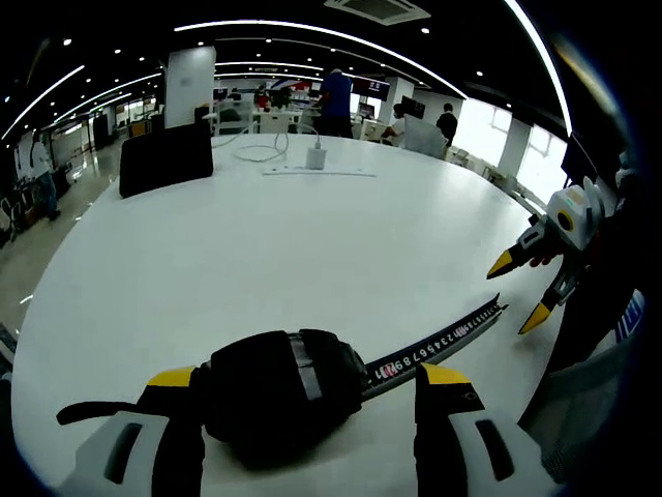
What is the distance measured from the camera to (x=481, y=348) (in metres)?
0.181

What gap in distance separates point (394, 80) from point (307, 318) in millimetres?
6723

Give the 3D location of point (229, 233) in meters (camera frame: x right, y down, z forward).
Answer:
(-0.118, -0.037, 0.271)

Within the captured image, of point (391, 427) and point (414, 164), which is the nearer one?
point (391, 427)

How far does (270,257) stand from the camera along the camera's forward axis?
0.248m

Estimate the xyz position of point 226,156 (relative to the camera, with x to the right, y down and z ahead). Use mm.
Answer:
(-266, -300, 539)

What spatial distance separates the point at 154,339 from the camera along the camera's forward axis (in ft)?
0.479

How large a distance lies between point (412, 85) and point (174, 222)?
22.895ft

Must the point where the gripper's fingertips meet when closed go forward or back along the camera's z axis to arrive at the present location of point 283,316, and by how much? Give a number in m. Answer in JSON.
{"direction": "forward", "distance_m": 0.075}

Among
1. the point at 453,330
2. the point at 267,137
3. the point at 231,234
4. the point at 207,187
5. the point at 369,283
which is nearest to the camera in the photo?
the point at 453,330

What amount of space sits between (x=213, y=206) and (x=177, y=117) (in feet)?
17.382

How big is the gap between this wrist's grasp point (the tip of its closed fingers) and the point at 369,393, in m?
0.060

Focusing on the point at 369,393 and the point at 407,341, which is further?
the point at 407,341

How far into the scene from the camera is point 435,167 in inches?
36.13

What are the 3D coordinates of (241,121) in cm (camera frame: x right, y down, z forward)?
(-104.7, -188.5, 240.0)

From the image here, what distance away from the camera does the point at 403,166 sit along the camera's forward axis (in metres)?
0.729

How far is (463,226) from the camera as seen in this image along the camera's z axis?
1.349 feet

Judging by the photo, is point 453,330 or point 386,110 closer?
point 453,330

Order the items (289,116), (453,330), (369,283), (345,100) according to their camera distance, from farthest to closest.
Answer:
1. (289,116)
2. (345,100)
3. (369,283)
4. (453,330)

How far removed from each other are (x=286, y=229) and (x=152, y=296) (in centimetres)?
18.9

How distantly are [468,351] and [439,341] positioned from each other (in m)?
0.049

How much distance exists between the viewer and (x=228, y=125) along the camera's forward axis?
2.367 meters

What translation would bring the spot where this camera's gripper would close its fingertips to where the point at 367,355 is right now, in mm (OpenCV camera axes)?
(37, 20, 55)

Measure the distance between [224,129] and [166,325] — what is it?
10.180 feet

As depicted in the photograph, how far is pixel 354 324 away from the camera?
0.194 metres

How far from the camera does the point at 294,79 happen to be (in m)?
4.829

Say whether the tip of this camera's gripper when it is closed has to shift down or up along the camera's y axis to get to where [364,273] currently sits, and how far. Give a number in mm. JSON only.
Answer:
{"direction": "up", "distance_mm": 45}
